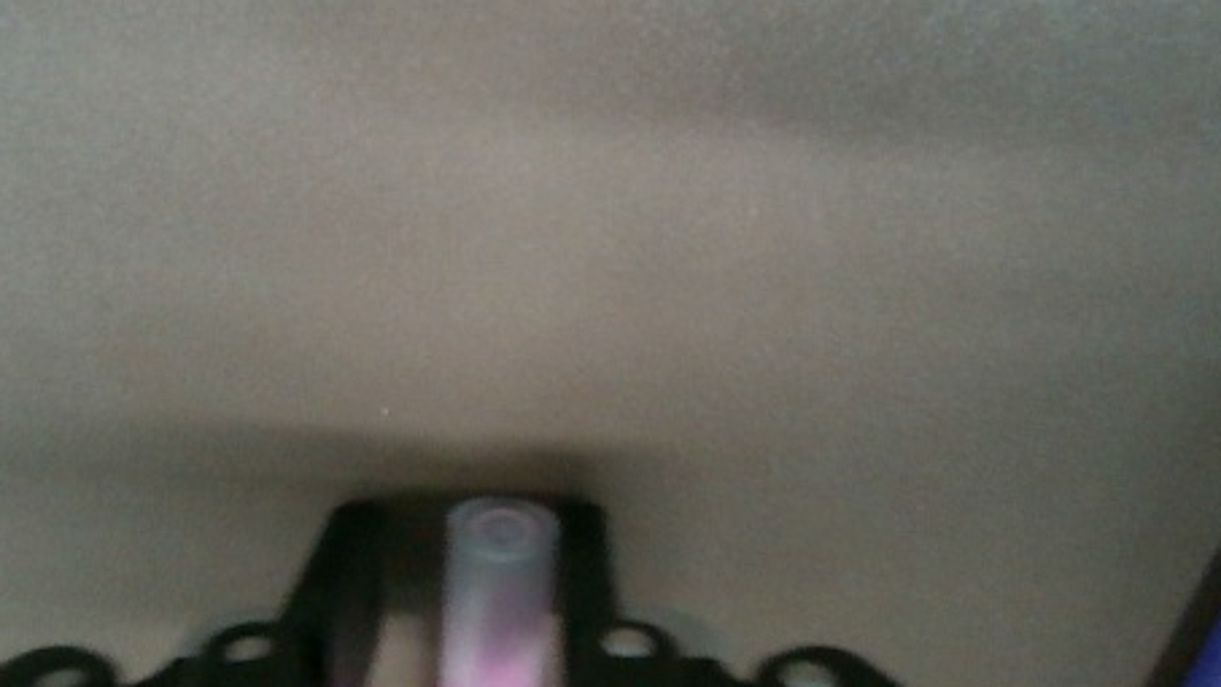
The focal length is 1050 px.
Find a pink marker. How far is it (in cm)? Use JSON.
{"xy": [502, 542], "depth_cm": 14.2}
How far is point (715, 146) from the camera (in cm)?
13.1
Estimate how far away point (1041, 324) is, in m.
0.14
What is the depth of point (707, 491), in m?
0.15
